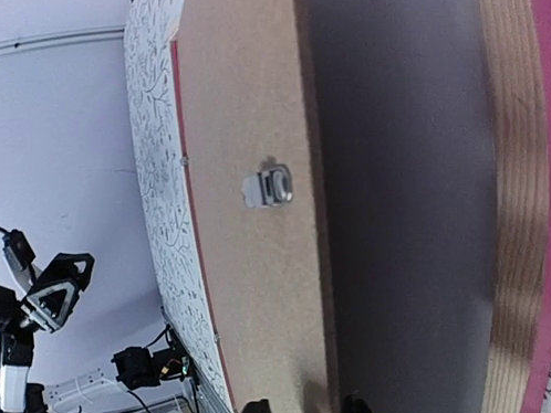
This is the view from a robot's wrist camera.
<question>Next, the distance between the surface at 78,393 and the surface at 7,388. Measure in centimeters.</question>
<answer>16.4 cm</answer>
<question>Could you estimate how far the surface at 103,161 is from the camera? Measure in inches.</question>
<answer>34.1 in</answer>
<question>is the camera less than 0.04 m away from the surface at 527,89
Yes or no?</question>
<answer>no</answer>
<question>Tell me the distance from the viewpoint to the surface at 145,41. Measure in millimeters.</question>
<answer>549 mm</answer>
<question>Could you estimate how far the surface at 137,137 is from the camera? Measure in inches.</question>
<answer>29.6 in</answer>
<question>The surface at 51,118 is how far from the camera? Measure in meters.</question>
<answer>0.796 m</answer>
